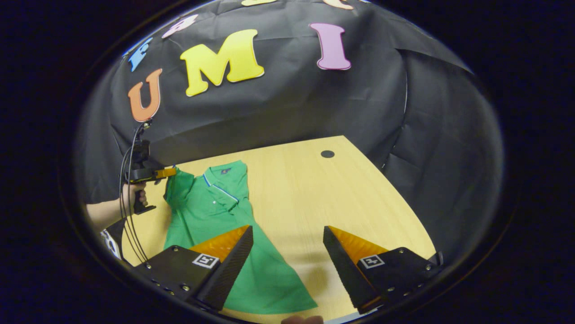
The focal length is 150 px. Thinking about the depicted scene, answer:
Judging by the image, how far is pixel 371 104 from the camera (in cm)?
54.5

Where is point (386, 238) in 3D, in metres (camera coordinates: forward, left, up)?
(0.222, -0.214, -0.180)

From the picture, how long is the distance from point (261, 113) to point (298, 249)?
21.71 inches

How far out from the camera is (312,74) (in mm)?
461

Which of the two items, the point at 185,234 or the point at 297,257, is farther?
the point at 185,234

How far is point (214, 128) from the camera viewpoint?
0.563 m

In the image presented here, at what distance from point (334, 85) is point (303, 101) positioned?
0.158 m

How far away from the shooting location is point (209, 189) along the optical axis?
0.429 metres

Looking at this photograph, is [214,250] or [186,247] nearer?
[214,250]

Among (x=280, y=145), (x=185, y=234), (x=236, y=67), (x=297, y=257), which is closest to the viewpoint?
(x=297, y=257)

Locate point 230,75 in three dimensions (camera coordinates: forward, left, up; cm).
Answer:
(43.1, 22.7, 40.5)

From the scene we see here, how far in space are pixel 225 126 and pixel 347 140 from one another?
0.555 metres

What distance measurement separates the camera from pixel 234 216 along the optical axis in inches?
13.22

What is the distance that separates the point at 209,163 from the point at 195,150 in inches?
4.83

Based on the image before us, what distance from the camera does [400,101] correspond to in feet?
1.663

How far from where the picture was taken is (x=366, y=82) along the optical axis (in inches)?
18.73

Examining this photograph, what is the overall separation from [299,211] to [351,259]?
10.78 inches

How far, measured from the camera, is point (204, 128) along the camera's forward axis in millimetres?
552

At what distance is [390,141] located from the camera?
67.8 centimetres

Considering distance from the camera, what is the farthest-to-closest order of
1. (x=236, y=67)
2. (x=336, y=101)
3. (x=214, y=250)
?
(x=336, y=101) > (x=236, y=67) > (x=214, y=250)

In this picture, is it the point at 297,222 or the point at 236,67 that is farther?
the point at 236,67

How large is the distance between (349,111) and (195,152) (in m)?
0.778

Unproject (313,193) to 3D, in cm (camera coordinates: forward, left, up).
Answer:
(38.7, -7.1, -8.7)
